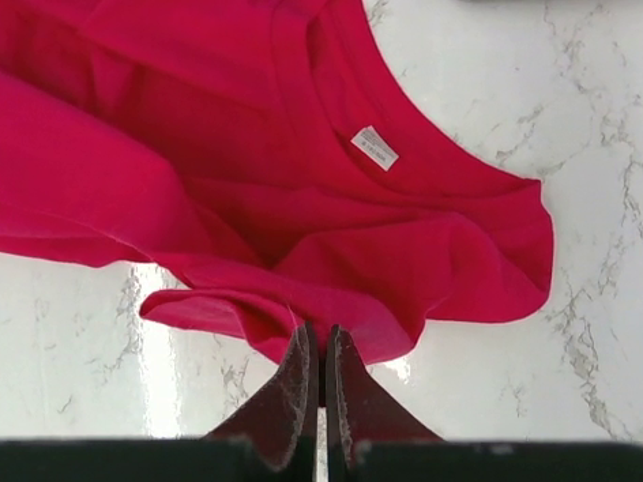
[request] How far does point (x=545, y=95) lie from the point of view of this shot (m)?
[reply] 0.314 m
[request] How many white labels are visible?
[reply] One label
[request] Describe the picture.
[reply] A crumpled crimson-pink garment with a small white label lies on a white marble-patterned surface, with a dark gripper at the bottom edge.
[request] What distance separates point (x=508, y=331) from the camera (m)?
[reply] 0.312 m
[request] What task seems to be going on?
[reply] The gripper seems to be handling a garment, perhaps to fold or straighten it.
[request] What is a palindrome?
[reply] It is a word or phrase that reads the same forwards and backwards.
